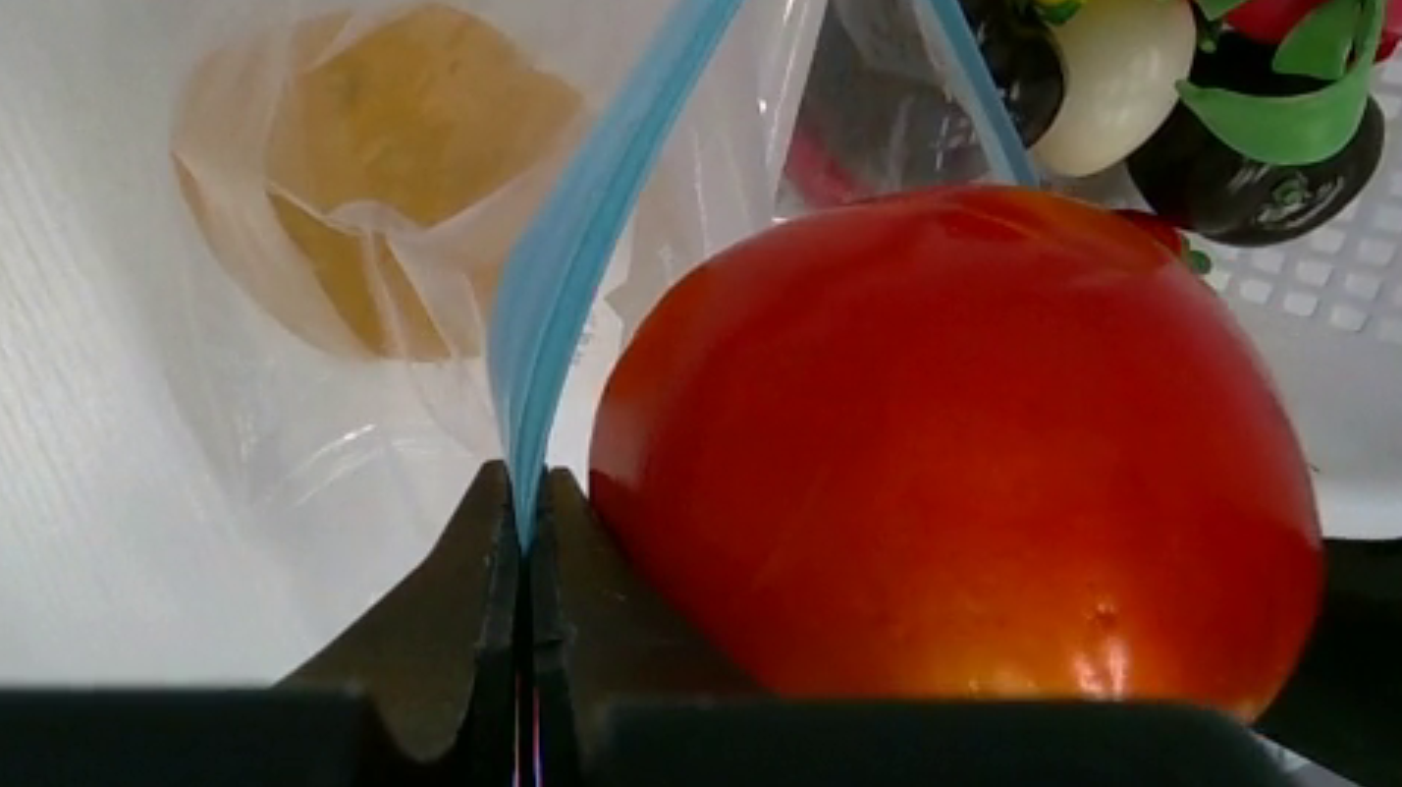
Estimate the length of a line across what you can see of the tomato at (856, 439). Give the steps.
True size: about 7.2 cm
Opposite edges: (597, 426), (1302, 462)
Apparent size = sqrt((1302 - 597)^2 + (462 - 426)^2) = 706 px
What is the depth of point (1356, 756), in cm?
14.4
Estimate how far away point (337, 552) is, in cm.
33.5
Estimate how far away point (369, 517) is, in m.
0.334
